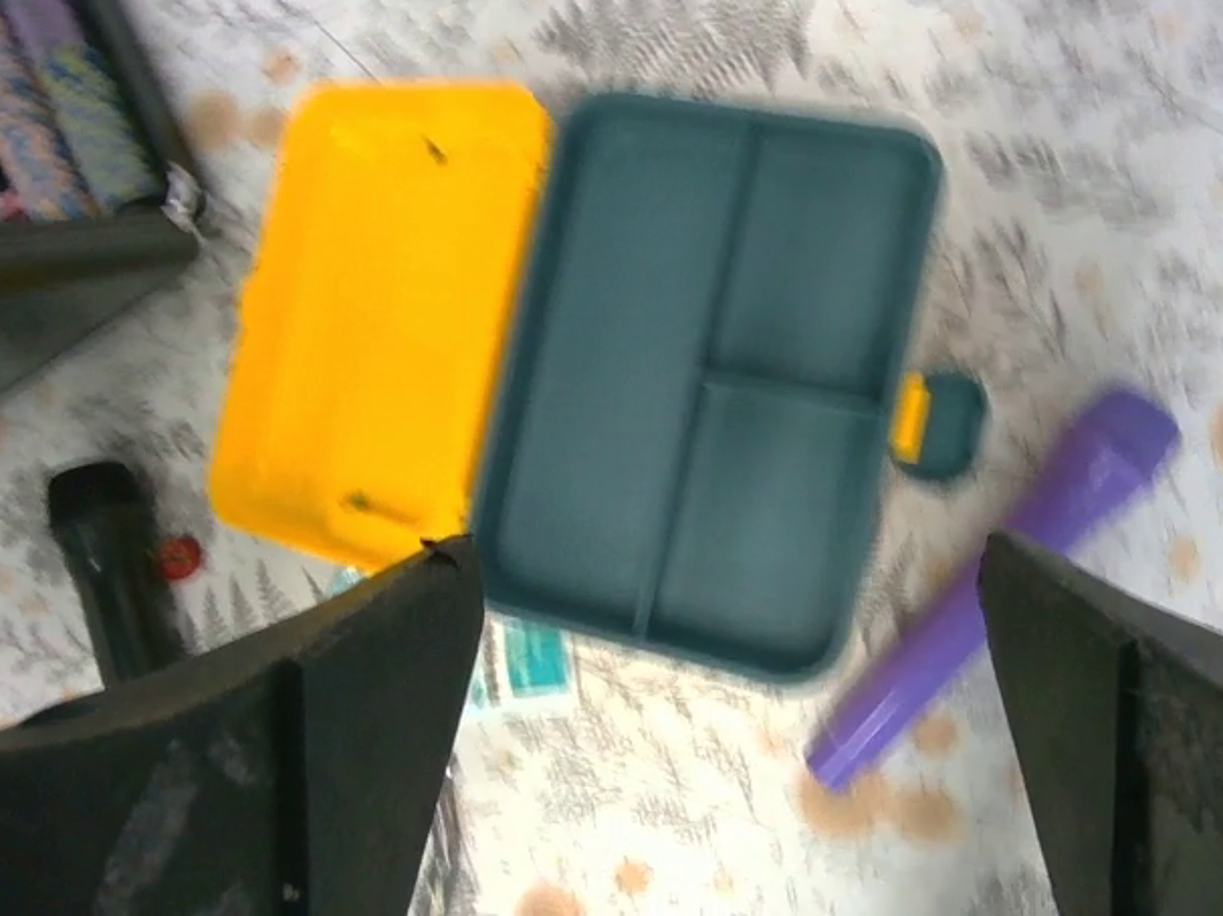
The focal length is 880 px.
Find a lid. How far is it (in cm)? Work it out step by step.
Location: (384, 271)
Edges: (321, 556), (425, 85)
Apparent span = sqrt((425 - 321)**2 + (556 - 85)**2) = 482 px
True span ~ 22.0 cm
Depth = focal length * true span / apparent span = 880 * 22.0 / 482 = 40.2 cm
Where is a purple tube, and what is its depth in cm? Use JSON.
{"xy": [1108, 452], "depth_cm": 38.0}
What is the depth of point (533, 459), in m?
0.366
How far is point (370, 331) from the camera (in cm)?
41.5
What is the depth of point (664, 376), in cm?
35.8
